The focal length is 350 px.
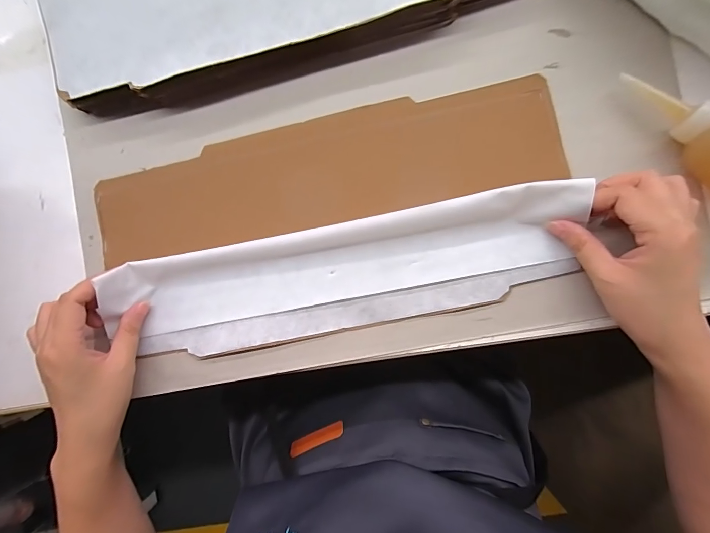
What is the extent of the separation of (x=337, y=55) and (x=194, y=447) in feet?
3.723

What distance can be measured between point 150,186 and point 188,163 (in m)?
0.043

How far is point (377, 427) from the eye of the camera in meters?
0.359

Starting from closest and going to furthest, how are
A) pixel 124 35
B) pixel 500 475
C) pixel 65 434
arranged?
pixel 65 434
pixel 124 35
pixel 500 475

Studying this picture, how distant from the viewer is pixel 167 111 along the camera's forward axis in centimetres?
33.4

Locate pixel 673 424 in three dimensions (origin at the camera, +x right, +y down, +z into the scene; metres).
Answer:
(0.249, 0.125, 0.286)

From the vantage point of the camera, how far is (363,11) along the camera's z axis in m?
0.300

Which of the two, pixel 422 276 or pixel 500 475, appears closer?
pixel 422 276

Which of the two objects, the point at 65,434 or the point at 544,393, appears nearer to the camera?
the point at 65,434

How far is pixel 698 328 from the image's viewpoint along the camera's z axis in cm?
25.7

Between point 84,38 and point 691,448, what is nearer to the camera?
point 691,448

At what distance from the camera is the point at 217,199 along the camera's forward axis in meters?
0.346

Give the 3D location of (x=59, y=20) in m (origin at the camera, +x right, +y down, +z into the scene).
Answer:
(-0.274, -0.226, 0.319)

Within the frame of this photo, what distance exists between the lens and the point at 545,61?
0.317 meters

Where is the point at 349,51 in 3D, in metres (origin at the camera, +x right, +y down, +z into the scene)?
(-0.006, -0.188, 0.314)

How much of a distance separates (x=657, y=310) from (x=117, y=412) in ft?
1.356

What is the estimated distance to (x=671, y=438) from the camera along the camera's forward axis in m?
0.292

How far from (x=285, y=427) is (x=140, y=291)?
21.5cm

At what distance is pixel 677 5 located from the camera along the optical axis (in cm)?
28.5

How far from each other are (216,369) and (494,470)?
287 millimetres

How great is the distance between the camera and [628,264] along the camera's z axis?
0.261 m

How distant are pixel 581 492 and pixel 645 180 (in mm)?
617

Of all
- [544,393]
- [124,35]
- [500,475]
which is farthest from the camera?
[544,393]
